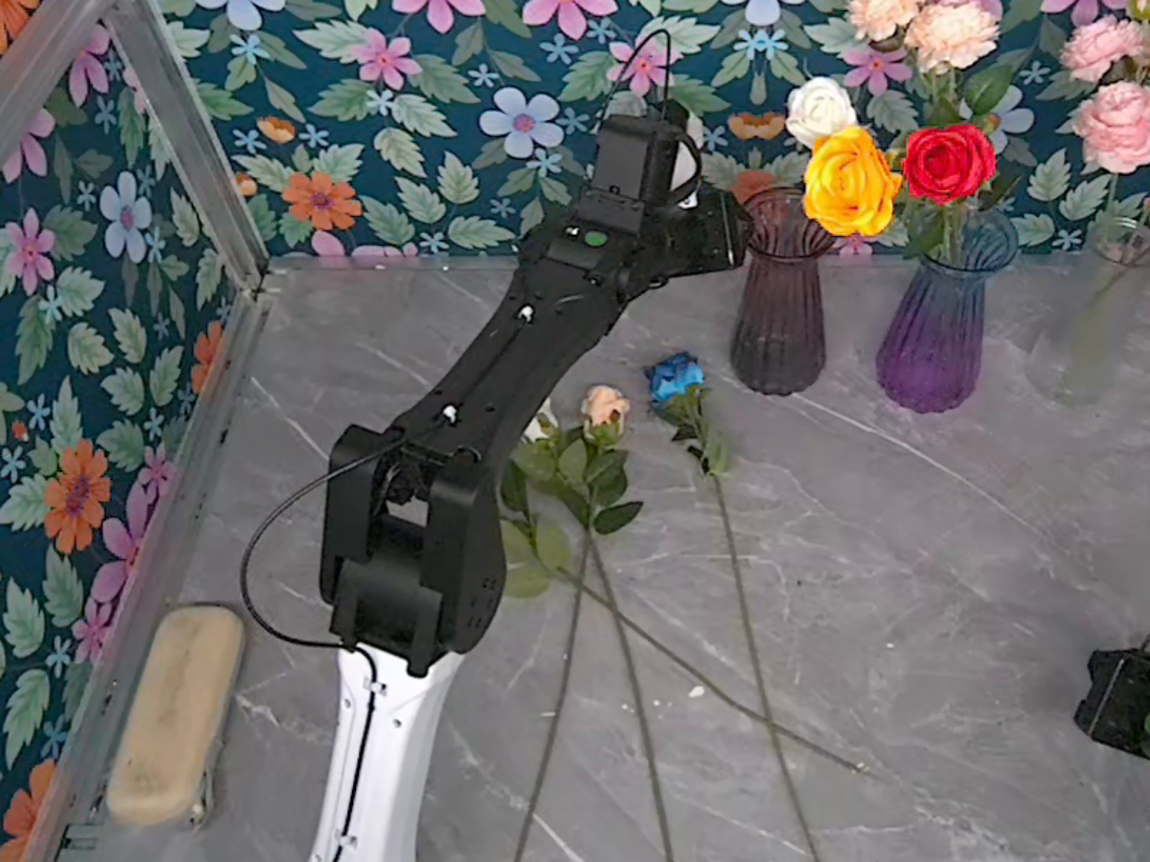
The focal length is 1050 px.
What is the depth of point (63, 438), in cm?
93.2
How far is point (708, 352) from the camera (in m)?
1.133
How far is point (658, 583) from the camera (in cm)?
97.0
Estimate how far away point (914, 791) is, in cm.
85.3
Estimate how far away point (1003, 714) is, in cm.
89.3
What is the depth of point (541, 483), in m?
1.015
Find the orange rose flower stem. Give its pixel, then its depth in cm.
(851, 186), 70.0 cm
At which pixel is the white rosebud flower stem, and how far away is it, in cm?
(817, 106), 74.5 cm
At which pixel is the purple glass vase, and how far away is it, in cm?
(933, 348), 102.0 cm
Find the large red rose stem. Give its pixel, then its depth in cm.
(950, 165), 69.4 cm
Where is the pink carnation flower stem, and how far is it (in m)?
(1122, 115), 0.874 m
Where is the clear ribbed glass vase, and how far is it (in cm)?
(1102, 322), 102.7 cm
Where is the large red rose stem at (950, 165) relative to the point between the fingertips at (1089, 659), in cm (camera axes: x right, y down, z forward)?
-14.1, -36.6, -13.2
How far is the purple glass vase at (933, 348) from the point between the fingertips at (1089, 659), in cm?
32.5
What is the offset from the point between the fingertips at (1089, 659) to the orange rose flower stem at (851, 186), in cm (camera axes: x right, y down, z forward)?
-20.6, -35.3, -12.6
